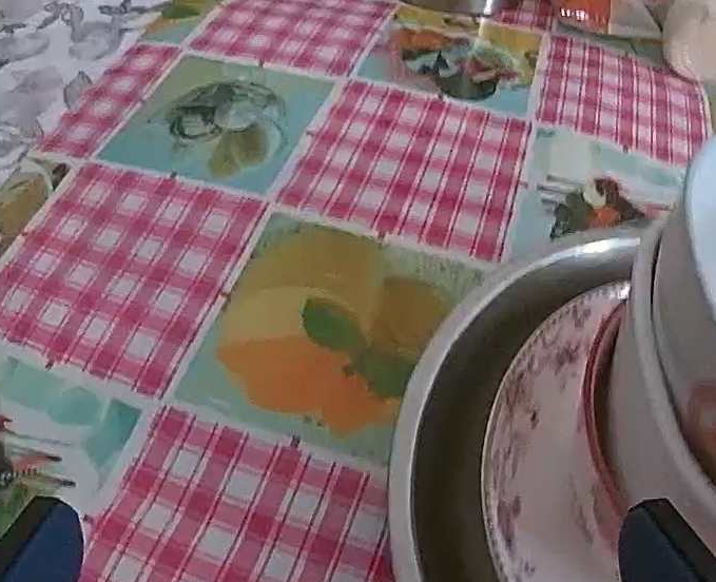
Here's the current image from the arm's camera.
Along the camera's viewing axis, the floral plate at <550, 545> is 20 cm out.
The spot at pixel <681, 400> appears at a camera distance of 12 cm.
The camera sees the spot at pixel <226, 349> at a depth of 28 cm.
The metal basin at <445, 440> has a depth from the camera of 20 cm.
